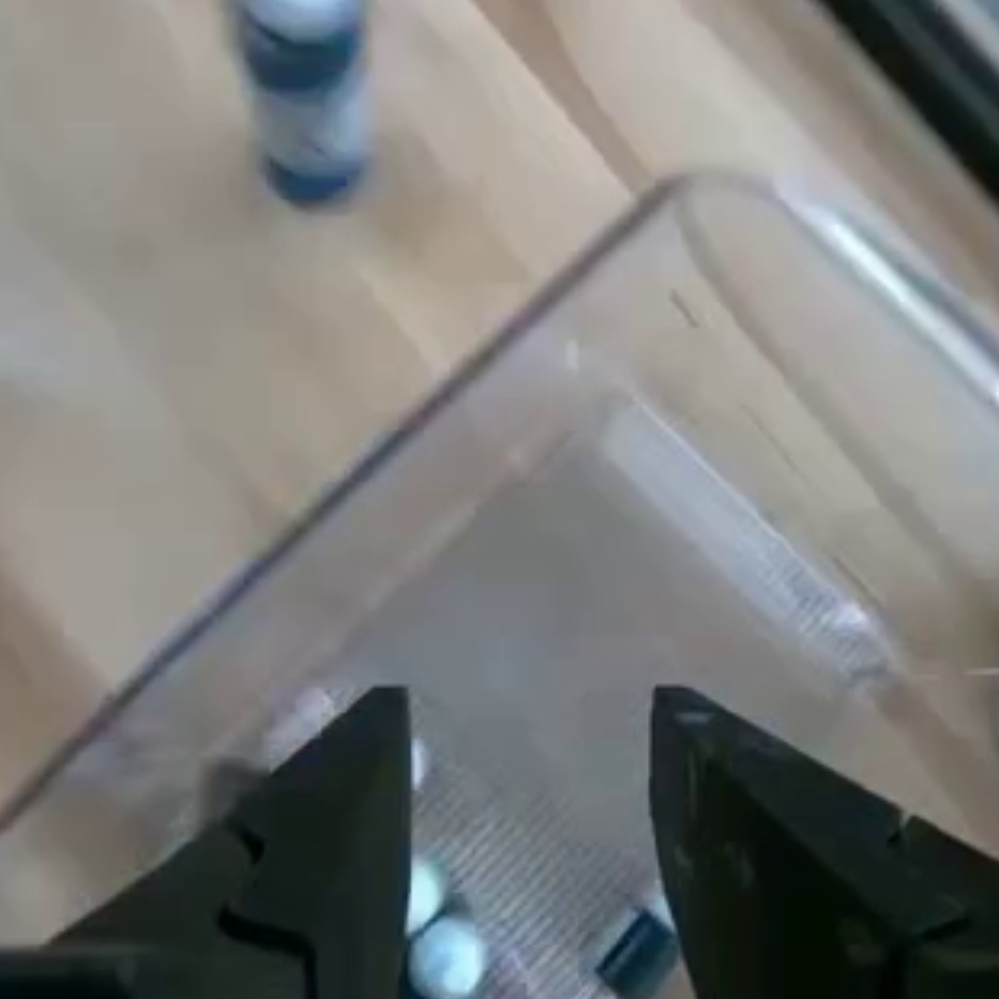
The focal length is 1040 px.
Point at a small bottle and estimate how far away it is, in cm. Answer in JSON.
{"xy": [290, 17], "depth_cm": 24.1}
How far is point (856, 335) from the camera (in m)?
0.329
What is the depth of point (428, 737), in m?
0.300
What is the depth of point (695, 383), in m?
0.323
